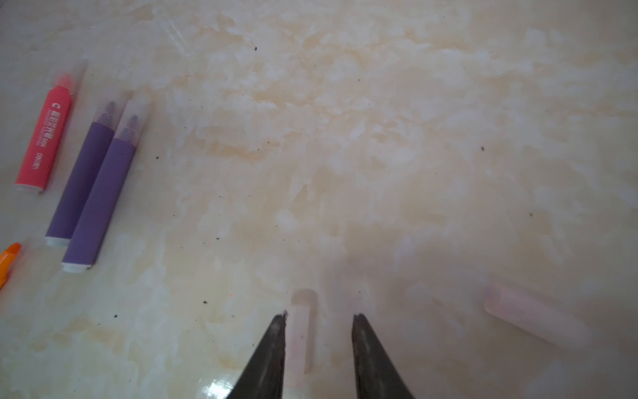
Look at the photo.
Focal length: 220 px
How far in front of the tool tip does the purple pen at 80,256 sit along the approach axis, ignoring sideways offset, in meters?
Approx. 0.065 meters.
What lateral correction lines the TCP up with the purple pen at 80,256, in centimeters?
Just about 16.7 centimeters left.
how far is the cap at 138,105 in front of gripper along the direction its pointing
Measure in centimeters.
The cap at 138,105: 15.8 centimeters.
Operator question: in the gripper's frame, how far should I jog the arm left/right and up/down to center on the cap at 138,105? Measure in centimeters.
It's 16.0 centimeters left and 6.8 centimeters up in the gripper's frame.
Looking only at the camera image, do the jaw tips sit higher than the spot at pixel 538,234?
No.
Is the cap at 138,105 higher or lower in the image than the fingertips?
In the image, the cap at 138,105 appears higher than the fingertips.
